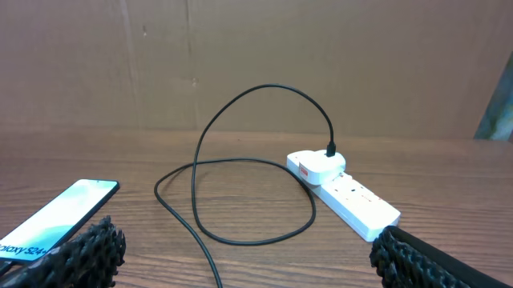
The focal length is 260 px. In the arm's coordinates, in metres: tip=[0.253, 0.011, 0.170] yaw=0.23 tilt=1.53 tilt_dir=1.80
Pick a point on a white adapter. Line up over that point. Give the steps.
White adapter: pixel (316, 166)
Spot straight below the gripper: below the image
Offset right in the image ≈ 0.094 m
Offset up in the image ≈ 0.264 m
Image right, in the arm's axes = (cos(yaw), sin(yaw)) = (cos(0.23), sin(0.23)) = (0.974, 0.228)
Image up, in the arm's axes = (-sin(yaw), cos(yaw)) = (-0.228, 0.974)
Move = offset right · image right + offset up · image up = 0.094 · (0.974, 0.228) + 0.264 · (-0.228, 0.974) = (0.031, 0.279) m
Goal = tip + move = (0.253, 0.011) + (0.031, 0.279) = (0.284, 0.290) m
Length of the move = √(0.031² + 0.279²) = 0.281 m
Lined up before moving (within 0.02 m)? 0.281 ≥ 0.02, so no
